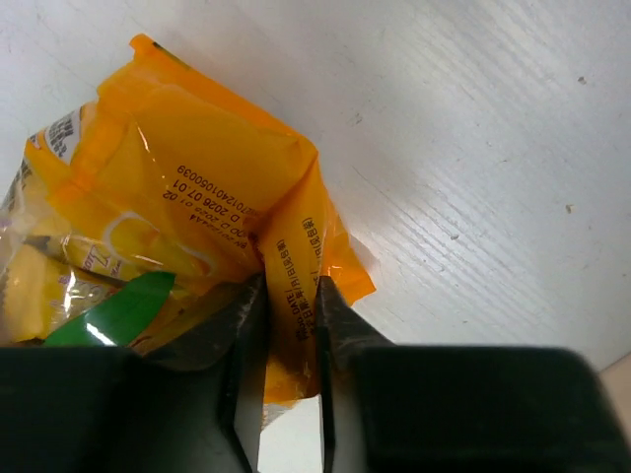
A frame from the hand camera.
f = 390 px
The orange-yellow bag seen at (187, 187) or the spot at pixel (363, 130): which one is farther away from the camera?
The spot at pixel (363, 130).

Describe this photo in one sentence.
A dark gripper is pinching a shiny orange-yellow plastic packet with a green patch on it, above a pale, speckled surface.

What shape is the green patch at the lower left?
It is a smooth, rounded shape that tapers at one end, a bit like a leaf.

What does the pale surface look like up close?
It is whitish with small dark specks scattered across it.

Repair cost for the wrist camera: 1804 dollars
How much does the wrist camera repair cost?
1804 dollars

